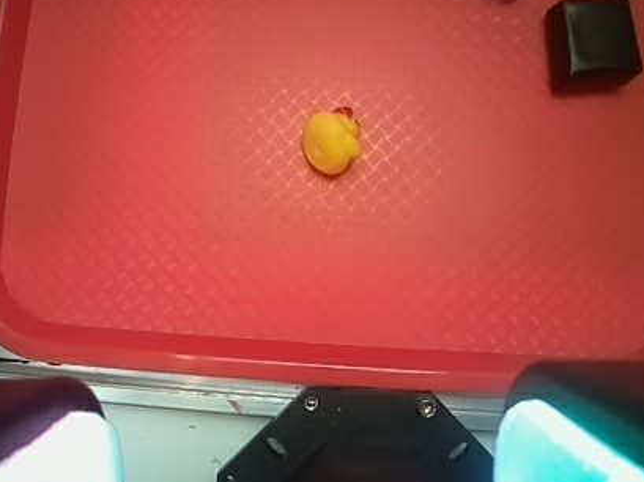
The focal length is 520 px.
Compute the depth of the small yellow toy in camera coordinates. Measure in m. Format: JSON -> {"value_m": 0.307}
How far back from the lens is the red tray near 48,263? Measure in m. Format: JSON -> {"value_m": 0.310}
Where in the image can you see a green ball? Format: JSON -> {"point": null}
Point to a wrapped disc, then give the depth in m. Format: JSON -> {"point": null, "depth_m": null}
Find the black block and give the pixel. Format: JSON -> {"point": [594, 43]}
